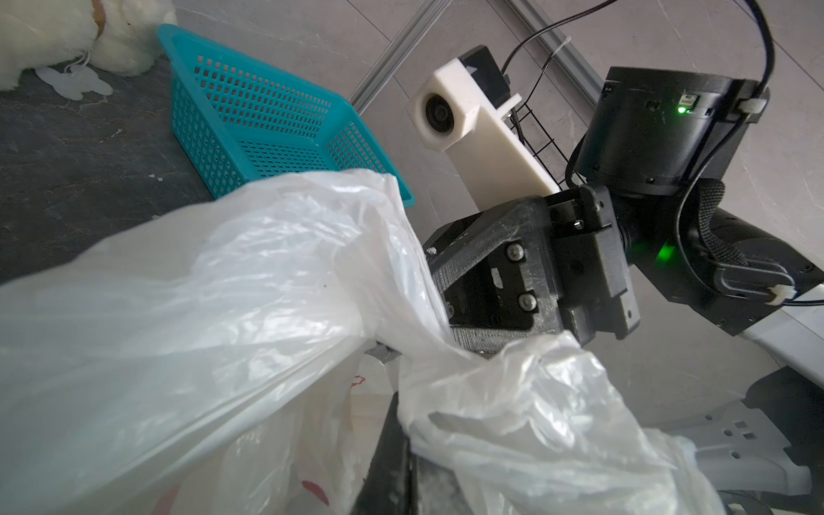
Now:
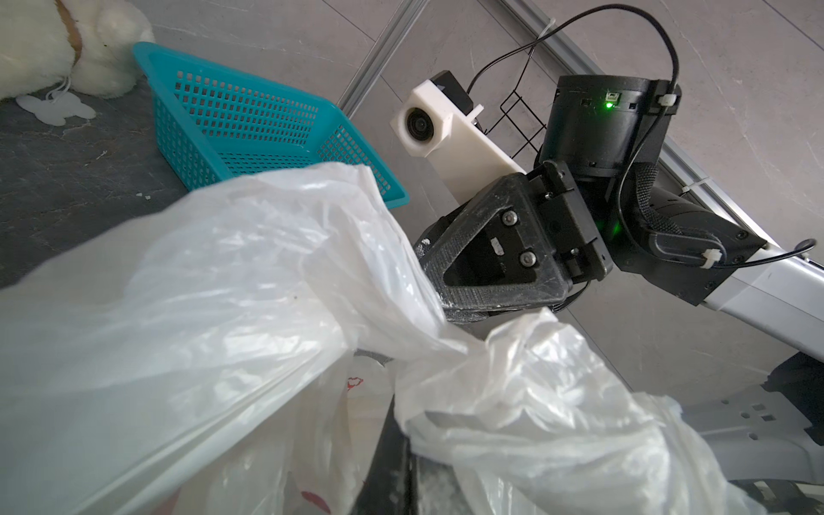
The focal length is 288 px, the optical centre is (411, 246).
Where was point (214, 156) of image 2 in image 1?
[232, 144]
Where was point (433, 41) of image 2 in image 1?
[448, 47]
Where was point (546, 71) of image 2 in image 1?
[557, 87]
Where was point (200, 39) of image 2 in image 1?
[219, 24]
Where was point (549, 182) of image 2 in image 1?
moved
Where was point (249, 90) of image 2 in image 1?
[266, 80]
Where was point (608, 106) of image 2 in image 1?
moved
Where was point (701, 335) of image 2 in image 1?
[689, 357]
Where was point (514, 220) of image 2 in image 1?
moved
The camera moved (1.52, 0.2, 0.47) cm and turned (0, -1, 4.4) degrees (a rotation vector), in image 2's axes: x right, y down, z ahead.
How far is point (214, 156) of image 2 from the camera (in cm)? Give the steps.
In image 1: (232, 144)
Lens distortion: small
With the camera's turn undone = (232, 144) rotated by (0, 1, -4.4) degrees = (232, 159)
Disparity in x = 232 - 214 = 18 px
Pixels from centre = 232 - 411 = -179 px
Depth = (focal length * move right - pixels from centre * move ahead) / disparity = (288 * 1.52 - (-179) * 0.47) / 18 = (437.76 - (-84.13)) / 18 = 521.89 / 18 = 29.0 cm
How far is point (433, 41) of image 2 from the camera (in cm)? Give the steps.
In image 1: (448, 47)
Lens distortion: small, but non-square pixels can throw off triangulation
Depth by eye ≈ 69.2 cm
